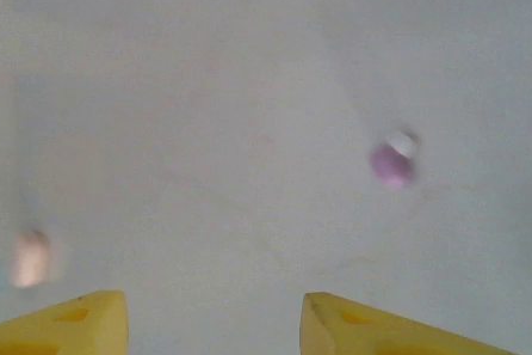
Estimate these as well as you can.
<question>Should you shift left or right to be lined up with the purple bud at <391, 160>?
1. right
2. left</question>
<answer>1. right</answer>
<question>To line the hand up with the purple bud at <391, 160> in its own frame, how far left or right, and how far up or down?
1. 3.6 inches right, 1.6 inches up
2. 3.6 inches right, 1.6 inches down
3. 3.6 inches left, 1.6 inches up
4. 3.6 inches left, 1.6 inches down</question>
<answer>2. 3.6 inches right, 1.6 inches down</answer>
